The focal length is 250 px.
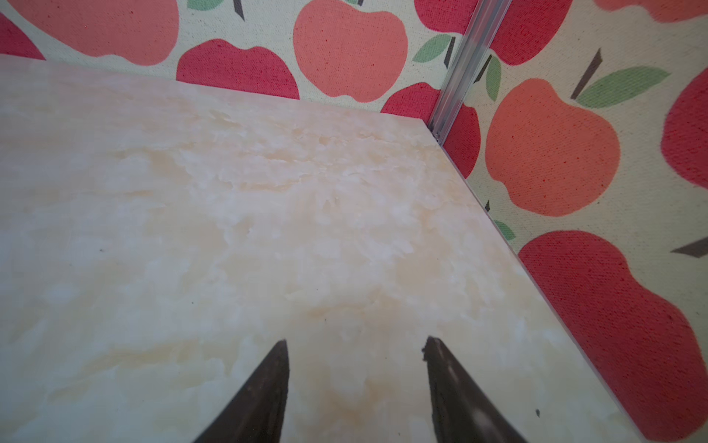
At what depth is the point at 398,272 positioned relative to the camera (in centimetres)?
21.7

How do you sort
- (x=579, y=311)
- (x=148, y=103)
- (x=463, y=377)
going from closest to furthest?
(x=463, y=377) → (x=579, y=311) → (x=148, y=103)

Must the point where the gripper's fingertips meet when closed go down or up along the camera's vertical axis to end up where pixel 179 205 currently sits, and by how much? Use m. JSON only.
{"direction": "up", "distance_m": 0.054}

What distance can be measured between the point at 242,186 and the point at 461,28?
423 mm

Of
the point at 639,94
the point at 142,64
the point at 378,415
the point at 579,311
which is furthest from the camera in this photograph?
the point at 142,64

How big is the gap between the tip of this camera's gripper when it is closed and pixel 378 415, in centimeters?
8.2

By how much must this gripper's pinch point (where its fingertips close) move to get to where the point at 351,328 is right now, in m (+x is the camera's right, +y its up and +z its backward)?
(-0.003, -0.028, -0.081)

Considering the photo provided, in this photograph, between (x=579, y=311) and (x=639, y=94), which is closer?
(x=639, y=94)

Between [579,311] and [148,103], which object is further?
[148,103]

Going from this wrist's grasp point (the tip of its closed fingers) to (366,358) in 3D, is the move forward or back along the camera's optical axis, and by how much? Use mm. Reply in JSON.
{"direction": "forward", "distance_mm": 70}

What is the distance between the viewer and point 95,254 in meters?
0.169

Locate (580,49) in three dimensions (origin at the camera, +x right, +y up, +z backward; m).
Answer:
(0.249, 0.168, -0.275)

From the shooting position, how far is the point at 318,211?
24.4cm

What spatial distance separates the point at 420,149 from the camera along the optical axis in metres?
0.379

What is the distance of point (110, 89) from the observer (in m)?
0.299

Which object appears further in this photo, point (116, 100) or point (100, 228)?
point (116, 100)

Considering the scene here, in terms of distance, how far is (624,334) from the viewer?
231 millimetres

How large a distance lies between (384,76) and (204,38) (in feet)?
0.928

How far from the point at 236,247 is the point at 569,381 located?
273 millimetres

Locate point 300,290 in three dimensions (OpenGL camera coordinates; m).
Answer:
(-0.043, -0.056, -0.185)

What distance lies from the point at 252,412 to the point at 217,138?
28.9 centimetres

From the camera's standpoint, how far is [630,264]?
228 millimetres

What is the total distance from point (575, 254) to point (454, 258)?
0.487 ft

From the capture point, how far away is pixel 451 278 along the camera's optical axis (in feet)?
0.744

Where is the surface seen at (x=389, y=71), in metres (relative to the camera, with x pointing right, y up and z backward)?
(0.057, 0.228, -0.435)

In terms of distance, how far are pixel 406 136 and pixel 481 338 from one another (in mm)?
292

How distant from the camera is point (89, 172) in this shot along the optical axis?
21.2cm
